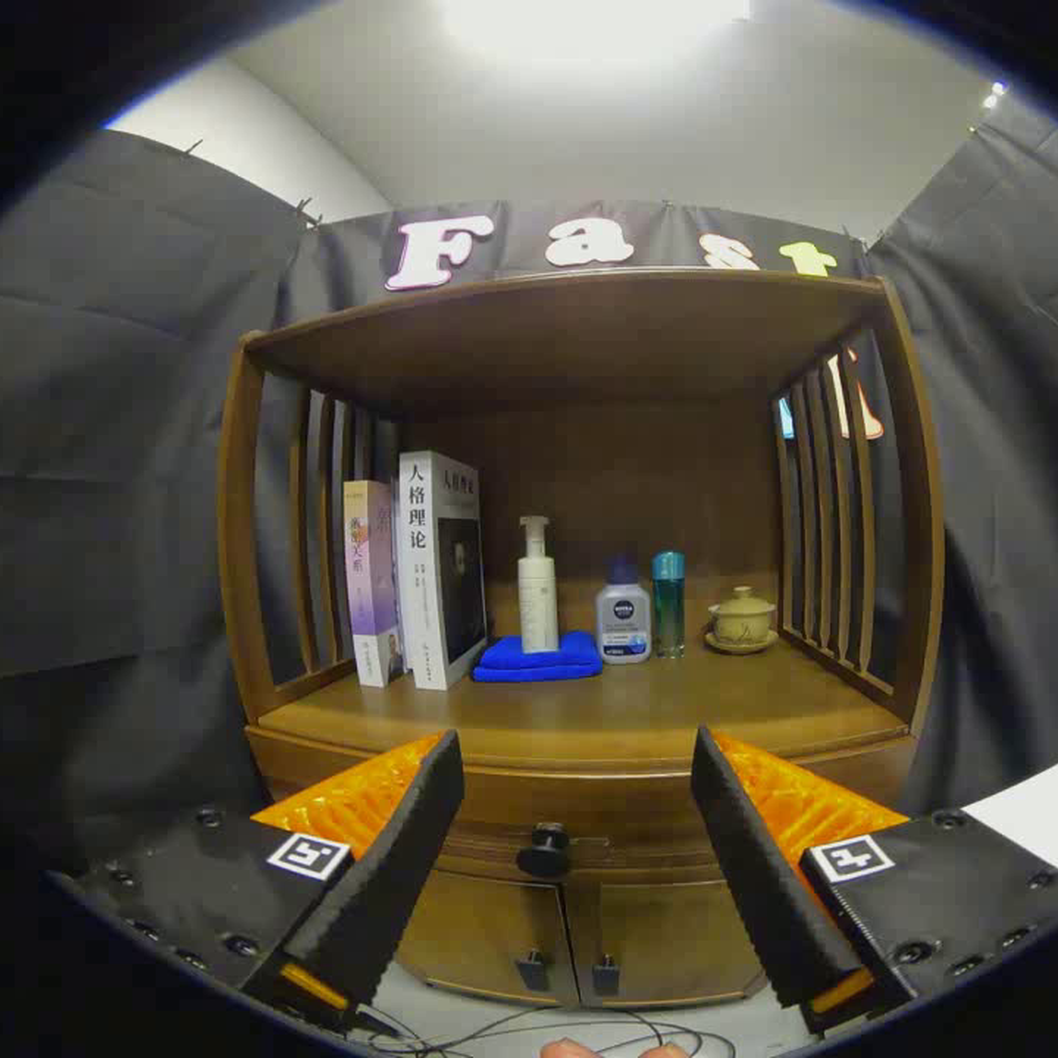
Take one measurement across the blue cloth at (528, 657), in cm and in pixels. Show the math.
True span ≈ 12.4 cm
Edges: (478, 662), (597, 652)
Span in pixels = √((597 − 478)² + (662 − 652)²) = 119 px
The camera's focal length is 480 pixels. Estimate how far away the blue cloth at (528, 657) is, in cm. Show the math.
Distance from the camera = focal length × true span ÷ span in pixels = 480 × 12.4 ÷ 119 = 50.0 cm
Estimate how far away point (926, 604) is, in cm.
27.8
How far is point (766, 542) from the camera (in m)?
0.622
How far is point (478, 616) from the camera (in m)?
0.559
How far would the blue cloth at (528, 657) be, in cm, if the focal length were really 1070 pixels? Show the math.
Distance from the camera = focal length × true span ÷ span in pixels = 1070 × 12.4 ÷ 119 = 111.5 cm
